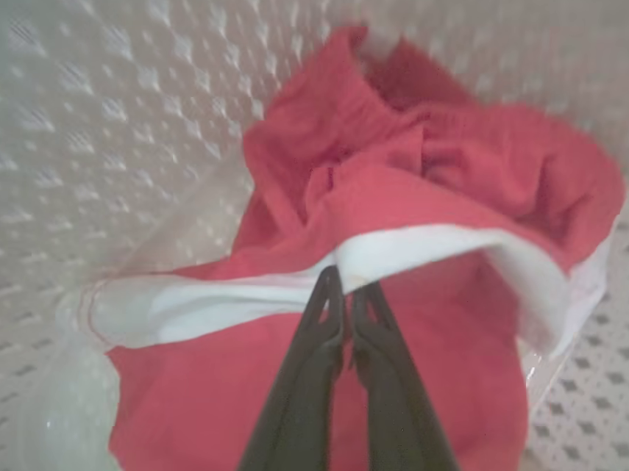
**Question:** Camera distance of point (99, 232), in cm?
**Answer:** 13.3 centimetres

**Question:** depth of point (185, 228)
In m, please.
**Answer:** 0.162 metres

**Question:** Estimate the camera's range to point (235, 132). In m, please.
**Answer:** 0.150 metres

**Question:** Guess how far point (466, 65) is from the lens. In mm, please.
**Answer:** 123 millimetres

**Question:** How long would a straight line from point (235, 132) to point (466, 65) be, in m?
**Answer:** 0.093 metres

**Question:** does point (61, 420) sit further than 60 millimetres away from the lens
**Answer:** yes

